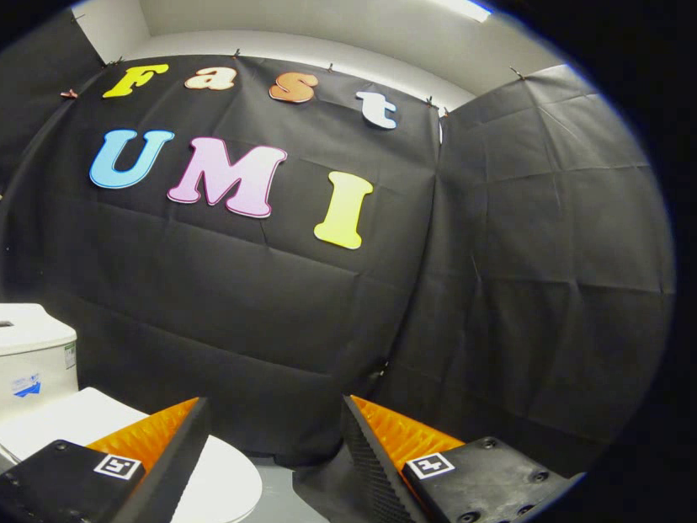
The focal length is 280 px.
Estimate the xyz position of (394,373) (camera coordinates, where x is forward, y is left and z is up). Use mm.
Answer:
(894, -182, -440)

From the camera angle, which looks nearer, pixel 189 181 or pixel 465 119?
pixel 189 181

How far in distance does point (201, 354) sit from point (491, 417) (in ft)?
2.790

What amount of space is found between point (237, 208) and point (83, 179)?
2.131ft

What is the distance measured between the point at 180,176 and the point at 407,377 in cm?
108.4

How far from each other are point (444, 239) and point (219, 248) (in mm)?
771

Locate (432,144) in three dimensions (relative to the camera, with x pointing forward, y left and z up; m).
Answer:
(1.126, -0.416, 0.610)

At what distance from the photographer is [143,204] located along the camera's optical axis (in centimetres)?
70.2

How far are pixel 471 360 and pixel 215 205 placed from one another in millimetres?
933

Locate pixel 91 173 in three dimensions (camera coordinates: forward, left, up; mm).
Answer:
(638, 901, 423)

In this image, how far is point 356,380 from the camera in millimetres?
877

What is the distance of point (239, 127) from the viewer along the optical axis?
863mm

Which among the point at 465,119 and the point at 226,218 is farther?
the point at 465,119

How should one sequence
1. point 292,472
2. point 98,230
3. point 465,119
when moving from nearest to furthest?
point 98,230 → point 292,472 → point 465,119

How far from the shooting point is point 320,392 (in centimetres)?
81.8

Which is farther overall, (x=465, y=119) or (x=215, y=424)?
(x=465, y=119)

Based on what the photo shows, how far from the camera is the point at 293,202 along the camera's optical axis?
2.863ft

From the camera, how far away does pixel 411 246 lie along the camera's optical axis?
100.0 centimetres

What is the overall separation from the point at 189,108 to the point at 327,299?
1012 mm

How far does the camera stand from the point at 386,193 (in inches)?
39.57

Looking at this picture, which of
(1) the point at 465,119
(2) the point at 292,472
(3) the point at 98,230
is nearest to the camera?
(3) the point at 98,230

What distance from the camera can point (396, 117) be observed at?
1111 mm

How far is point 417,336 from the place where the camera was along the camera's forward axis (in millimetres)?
891
